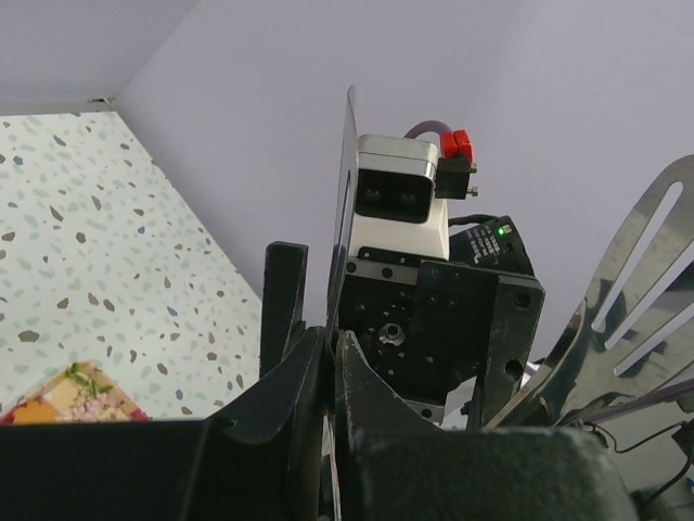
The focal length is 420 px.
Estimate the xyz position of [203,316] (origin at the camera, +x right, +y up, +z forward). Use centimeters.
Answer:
(-26.4, -9.2, 74.0)

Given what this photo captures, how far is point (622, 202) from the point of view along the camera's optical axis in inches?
25.89

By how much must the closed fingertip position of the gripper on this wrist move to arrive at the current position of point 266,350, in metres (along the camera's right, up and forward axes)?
(-0.036, -0.018, 0.063)

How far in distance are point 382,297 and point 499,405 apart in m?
0.08

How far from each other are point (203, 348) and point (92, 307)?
0.18 metres

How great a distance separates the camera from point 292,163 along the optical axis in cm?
80.9

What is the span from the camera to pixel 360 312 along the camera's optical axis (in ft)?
0.80

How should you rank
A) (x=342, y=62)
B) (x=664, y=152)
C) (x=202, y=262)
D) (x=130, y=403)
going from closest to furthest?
(x=130, y=403), (x=664, y=152), (x=342, y=62), (x=202, y=262)

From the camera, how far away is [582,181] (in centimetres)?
66.6

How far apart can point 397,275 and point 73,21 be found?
653 mm

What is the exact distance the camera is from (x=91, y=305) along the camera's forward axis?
1.915 ft

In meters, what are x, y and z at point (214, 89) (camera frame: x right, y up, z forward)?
(-0.266, 0.331, 0.797)

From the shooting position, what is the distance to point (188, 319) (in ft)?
2.33

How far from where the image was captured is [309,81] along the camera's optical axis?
29.38 inches

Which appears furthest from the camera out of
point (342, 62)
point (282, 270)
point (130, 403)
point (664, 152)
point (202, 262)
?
point (202, 262)

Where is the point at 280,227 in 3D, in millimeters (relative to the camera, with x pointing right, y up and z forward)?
(-150, 74, 863)

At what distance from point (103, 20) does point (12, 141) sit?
225 millimetres

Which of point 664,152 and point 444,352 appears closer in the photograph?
point 444,352

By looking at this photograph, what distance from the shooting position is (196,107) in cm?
82.0

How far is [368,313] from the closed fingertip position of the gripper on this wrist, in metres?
0.10

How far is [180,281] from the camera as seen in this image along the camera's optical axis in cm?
73.8

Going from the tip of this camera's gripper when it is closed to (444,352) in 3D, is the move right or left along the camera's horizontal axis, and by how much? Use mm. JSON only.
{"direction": "right", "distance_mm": 57}

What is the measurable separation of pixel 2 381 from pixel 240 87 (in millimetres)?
587

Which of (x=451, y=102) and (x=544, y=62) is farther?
(x=451, y=102)

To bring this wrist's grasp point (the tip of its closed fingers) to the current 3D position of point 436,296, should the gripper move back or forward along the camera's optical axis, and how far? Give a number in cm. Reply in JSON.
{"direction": "forward", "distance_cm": 7.3}

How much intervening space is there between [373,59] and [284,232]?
14.42 inches
